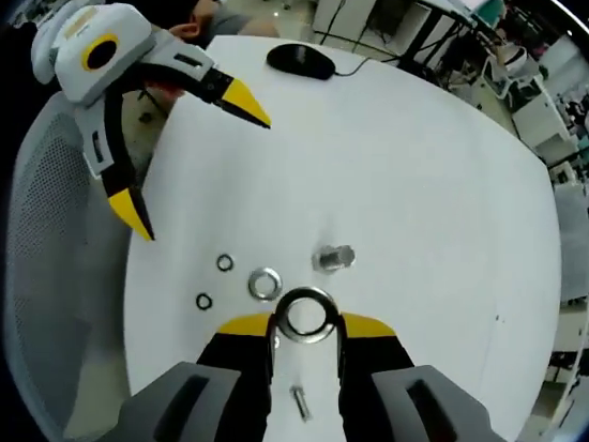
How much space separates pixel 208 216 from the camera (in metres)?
0.239

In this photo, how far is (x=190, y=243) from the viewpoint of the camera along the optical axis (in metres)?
0.229

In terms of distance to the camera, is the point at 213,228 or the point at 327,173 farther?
the point at 327,173

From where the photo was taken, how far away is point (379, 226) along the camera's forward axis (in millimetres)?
265

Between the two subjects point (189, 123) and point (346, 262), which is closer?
point (346, 262)

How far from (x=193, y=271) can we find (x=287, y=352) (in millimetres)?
134

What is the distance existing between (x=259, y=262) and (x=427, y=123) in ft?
1.176

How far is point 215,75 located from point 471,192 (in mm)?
413

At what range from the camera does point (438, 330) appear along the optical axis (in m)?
0.246

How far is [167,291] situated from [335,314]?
0.188 meters

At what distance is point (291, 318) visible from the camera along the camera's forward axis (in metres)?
0.227

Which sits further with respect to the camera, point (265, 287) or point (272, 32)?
point (272, 32)

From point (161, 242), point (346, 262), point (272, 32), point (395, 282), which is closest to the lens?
point (346, 262)

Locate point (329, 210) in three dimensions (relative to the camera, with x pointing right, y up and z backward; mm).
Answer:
(40, 12, -260)

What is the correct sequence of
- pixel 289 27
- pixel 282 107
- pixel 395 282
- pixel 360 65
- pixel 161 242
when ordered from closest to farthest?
pixel 161 242
pixel 395 282
pixel 282 107
pixel 360 65
pixel 289 27

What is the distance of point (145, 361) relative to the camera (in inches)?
7.38

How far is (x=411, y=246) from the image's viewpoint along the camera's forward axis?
0.873ft

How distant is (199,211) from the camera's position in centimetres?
23.9

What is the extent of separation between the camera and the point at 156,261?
8.61 inches

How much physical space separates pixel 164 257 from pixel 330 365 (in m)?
0.222

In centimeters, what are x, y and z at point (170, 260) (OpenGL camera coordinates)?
(-13.6, -4.4, -22.2)

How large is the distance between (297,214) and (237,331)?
0.590 ft

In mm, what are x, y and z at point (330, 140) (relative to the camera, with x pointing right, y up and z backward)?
(47, 105, -283)
